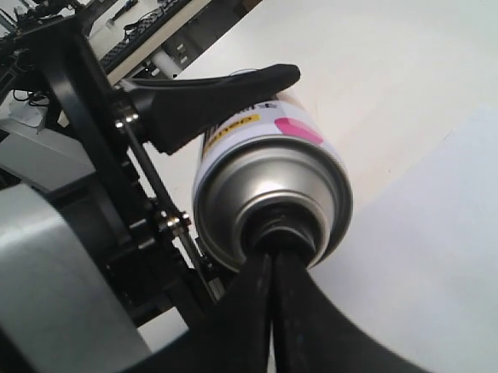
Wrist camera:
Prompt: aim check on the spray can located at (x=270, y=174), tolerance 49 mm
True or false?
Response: true

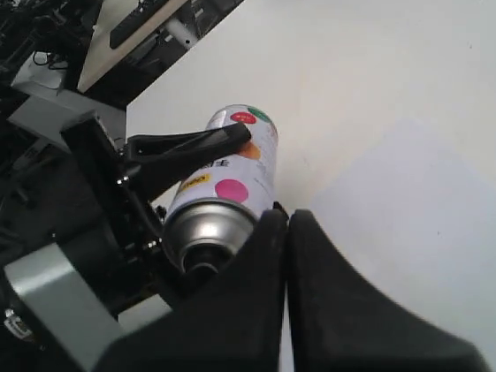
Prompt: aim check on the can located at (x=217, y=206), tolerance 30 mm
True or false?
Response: false

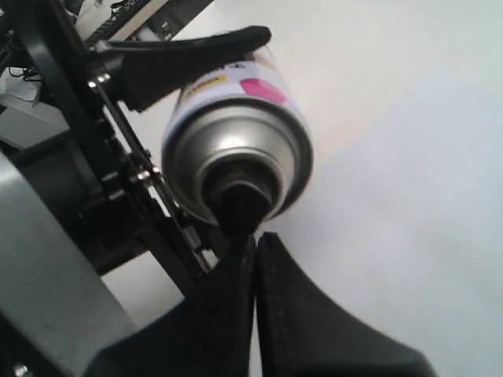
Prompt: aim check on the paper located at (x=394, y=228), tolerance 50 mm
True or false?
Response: false

